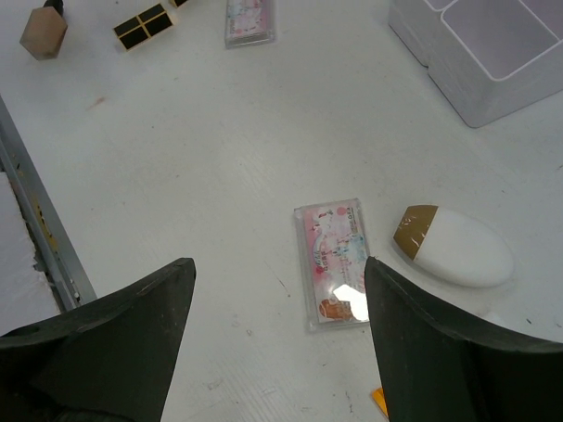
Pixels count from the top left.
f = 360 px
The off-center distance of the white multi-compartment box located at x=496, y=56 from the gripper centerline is 21 centimetres right.
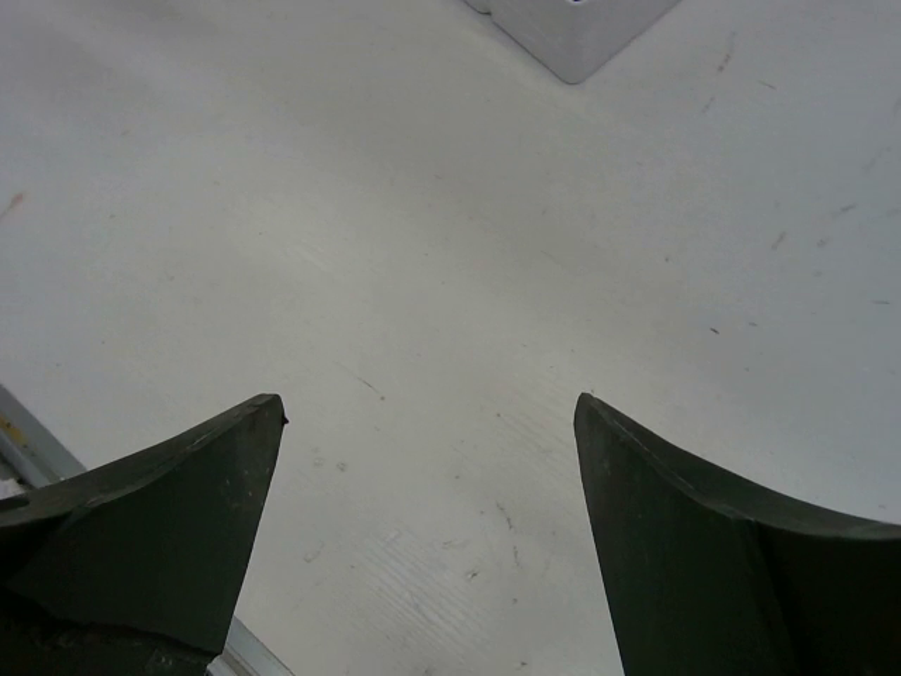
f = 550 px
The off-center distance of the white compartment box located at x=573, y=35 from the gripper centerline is 8 centimetres right.
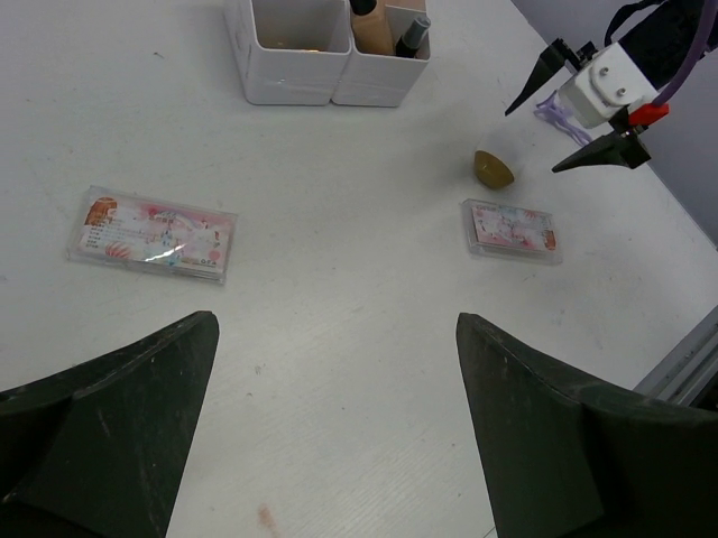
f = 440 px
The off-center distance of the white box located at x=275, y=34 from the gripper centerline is 7 centimetres left.
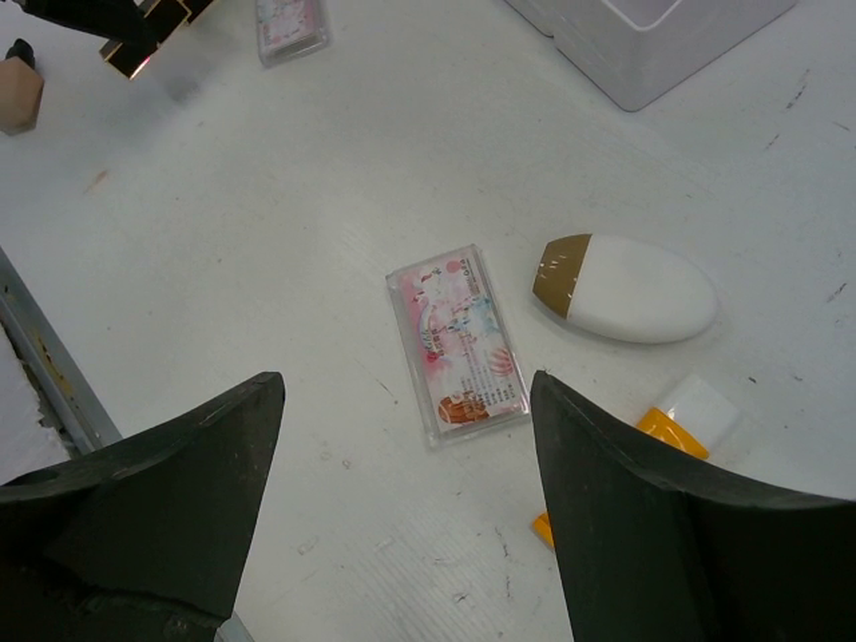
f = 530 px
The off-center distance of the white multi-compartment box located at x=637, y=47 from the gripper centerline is 13 centimetres right.
